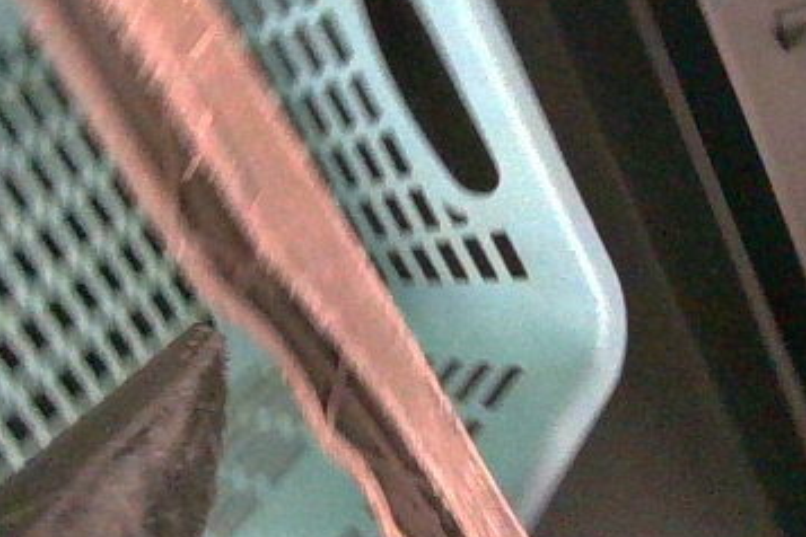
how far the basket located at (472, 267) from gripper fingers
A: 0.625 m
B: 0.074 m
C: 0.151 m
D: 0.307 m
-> D
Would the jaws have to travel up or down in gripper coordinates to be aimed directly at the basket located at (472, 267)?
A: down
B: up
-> A
